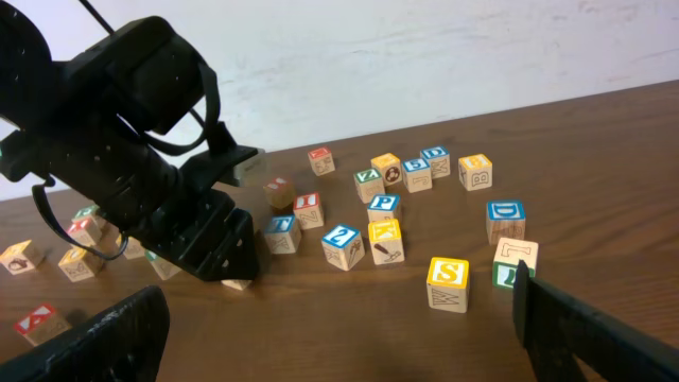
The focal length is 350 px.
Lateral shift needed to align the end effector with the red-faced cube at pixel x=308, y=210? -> 3.4 centimeters to the left
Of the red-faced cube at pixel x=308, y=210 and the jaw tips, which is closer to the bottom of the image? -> The jaw tips
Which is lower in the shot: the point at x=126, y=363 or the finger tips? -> The point at x=126, y=363
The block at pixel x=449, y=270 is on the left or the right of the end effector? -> Right
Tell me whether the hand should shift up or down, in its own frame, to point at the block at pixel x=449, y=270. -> Down
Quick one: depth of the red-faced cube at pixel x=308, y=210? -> Approximately 40.1 centimeters
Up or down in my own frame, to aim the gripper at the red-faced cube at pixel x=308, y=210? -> Down
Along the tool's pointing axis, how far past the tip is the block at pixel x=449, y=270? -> Approximately 15.1 centimeters
